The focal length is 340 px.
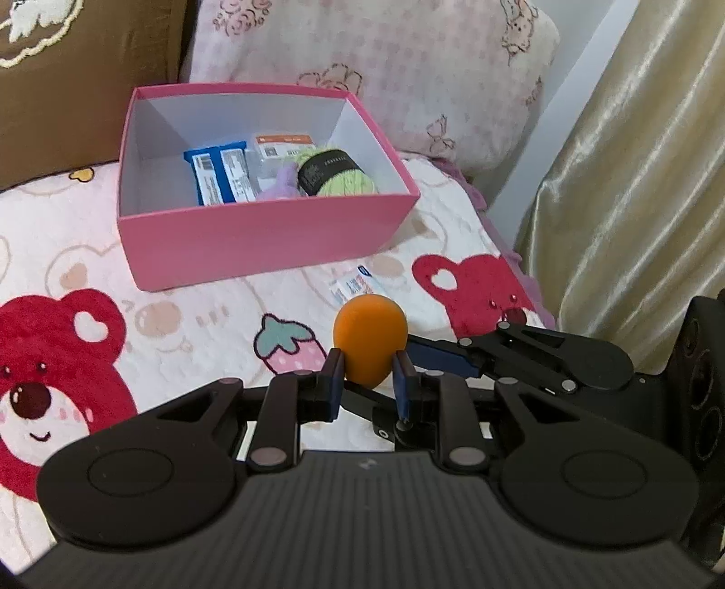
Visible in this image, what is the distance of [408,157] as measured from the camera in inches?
21.95

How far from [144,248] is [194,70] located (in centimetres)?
26.1

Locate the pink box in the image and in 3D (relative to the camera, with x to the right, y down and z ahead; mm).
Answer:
(268, 239), at (-88, -35, 297)

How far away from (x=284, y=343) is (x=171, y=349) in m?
0.111

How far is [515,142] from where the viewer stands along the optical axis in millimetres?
630

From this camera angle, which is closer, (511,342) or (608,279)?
(511,342)

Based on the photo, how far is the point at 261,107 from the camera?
0.378 meters

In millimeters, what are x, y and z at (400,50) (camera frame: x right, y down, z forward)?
(50, -324, 398)

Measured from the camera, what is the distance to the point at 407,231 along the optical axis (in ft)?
1.501

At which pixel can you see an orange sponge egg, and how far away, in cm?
[369,338], 16.1 cm

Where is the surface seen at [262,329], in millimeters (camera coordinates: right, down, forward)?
(-100, 49, 316)

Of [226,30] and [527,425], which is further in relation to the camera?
[226,30]

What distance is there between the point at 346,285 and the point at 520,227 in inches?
30.11

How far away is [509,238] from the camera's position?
3.224 feet

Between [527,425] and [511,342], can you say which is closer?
[527,425]

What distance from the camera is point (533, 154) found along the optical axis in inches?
33.96

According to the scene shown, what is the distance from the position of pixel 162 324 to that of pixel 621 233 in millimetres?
856

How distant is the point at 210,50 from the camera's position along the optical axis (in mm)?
308

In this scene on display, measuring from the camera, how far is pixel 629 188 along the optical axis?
1.846 ft
